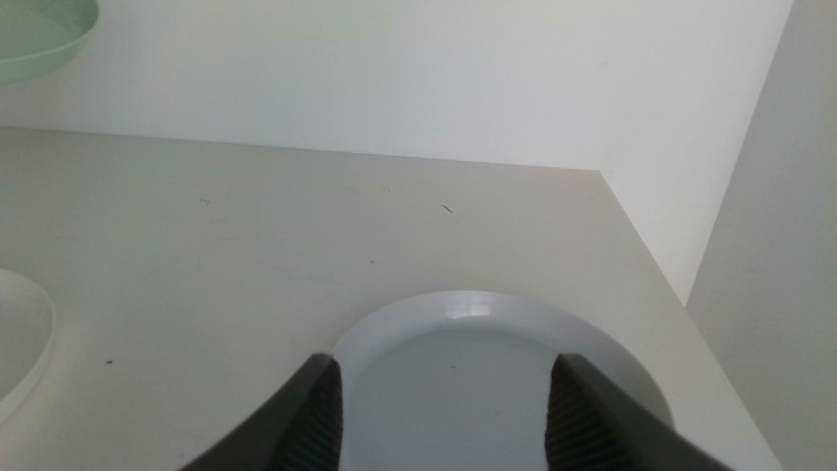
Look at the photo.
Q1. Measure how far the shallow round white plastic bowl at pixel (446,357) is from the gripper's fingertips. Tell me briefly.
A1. approx 245 millimetres

